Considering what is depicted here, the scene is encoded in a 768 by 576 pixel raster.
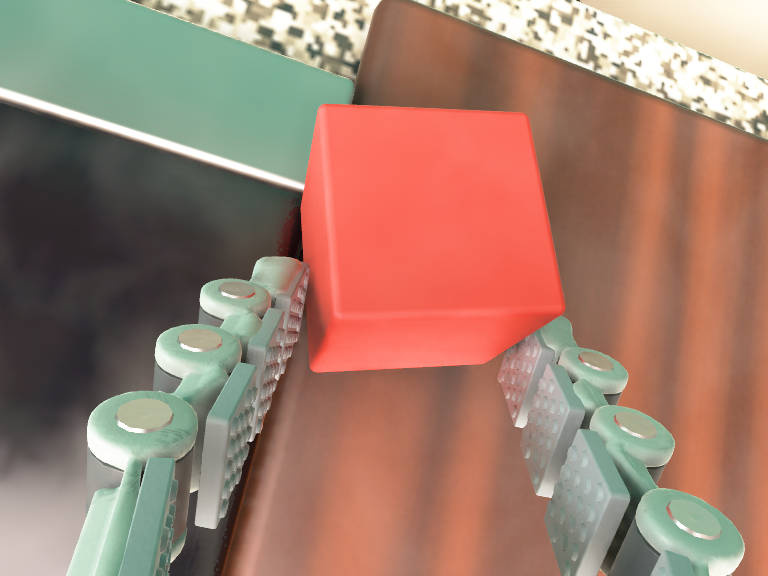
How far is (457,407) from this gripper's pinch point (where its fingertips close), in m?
0.045

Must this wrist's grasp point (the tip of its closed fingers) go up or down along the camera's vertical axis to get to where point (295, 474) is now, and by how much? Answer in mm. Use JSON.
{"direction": "down", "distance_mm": 35}

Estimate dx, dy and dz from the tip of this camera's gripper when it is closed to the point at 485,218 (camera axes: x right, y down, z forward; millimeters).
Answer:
(16, -31, -15)

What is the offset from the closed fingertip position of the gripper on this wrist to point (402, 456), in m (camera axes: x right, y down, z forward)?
(0.000, 0.033, 0.030)

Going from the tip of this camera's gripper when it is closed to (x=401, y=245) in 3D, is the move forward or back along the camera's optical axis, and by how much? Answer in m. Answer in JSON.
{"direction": "back", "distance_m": 0.021}

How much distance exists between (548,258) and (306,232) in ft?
0.210

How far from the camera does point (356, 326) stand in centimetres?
12.4

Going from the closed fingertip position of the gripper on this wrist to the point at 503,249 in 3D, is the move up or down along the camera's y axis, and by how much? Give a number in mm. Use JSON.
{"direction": "up", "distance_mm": 24}

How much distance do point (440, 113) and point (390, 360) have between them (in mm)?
61

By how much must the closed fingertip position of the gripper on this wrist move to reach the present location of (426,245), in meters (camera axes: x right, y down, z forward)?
(0.003, -0.025, -0.020)

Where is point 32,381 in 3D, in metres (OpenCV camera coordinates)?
(-0.088, 0.023, 0.155)

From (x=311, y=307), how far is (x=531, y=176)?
0.061 m

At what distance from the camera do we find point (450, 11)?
0.746 feet

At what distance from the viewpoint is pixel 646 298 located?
210mm

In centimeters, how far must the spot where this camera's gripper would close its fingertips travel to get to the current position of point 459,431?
4.8

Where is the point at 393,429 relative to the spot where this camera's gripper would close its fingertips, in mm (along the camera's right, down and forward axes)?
(-3, 25, 31)

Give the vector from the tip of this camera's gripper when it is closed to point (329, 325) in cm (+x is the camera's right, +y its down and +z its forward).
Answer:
(-1.7, -0.8, -2.3)

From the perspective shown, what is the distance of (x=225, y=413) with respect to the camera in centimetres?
9.5

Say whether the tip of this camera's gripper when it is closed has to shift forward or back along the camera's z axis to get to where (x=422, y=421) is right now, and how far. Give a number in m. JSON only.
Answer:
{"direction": "forward", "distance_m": 0.033}

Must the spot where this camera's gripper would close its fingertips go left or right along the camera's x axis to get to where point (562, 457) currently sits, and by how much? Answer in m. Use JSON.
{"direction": "right", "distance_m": 0.030}
